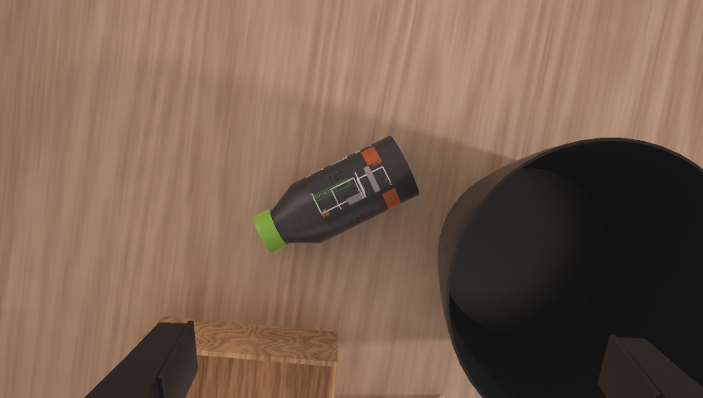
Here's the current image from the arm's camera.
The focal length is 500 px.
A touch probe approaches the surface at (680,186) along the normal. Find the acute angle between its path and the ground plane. approx. 8 degrees
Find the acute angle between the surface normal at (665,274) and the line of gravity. approx. 80 degrees
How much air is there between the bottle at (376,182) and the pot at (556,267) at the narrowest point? approx. 3 cm
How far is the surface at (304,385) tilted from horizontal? approx. 0 degrees
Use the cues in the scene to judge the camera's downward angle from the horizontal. approx. 84 degrees
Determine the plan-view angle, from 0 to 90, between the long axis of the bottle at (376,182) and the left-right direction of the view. approx. 26 degrees
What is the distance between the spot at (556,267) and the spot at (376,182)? approx. 17 cm
